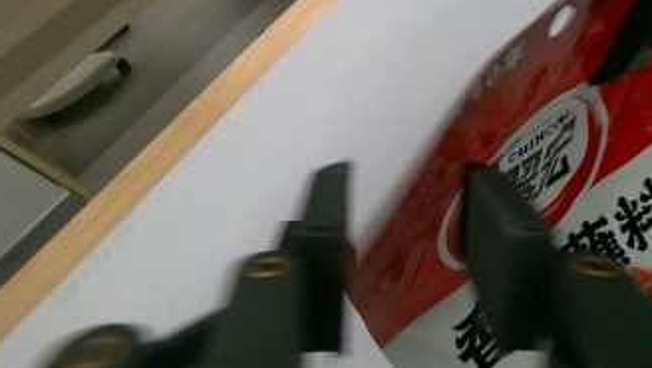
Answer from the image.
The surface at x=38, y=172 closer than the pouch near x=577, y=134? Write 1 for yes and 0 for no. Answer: 0
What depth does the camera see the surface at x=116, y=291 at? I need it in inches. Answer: About 14.8 inches from the camera.
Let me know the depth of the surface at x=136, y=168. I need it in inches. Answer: It's about 19.2 inches away.
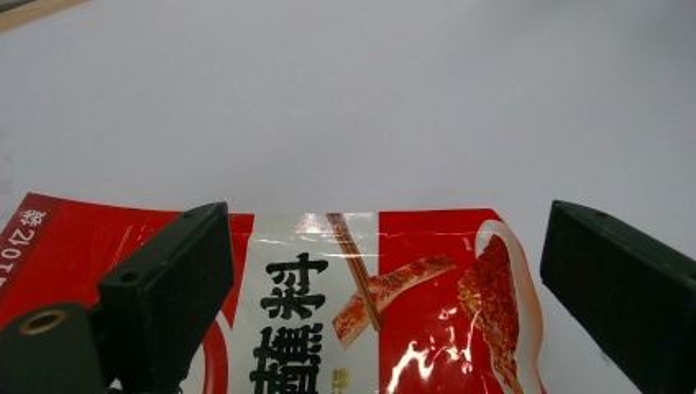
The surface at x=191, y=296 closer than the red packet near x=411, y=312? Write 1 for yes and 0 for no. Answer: 1
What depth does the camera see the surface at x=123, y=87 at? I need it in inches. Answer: About 9.1 inches from the camera.
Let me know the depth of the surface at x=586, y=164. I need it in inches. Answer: It's about 7.3 inches away.
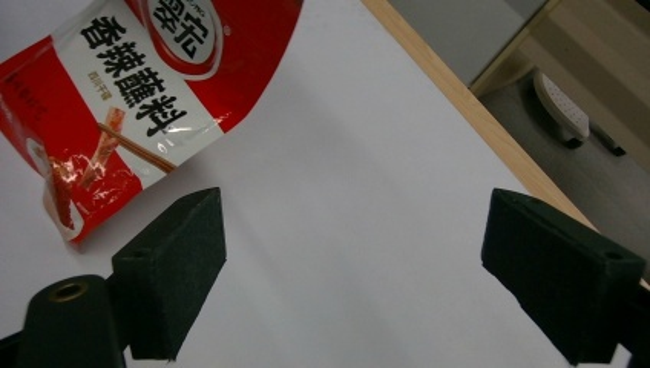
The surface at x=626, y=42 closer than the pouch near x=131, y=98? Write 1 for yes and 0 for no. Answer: 0
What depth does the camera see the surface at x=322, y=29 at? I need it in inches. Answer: About 16.0 inches from the camera.
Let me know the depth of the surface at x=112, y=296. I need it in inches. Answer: It's about 2.5 inches away.
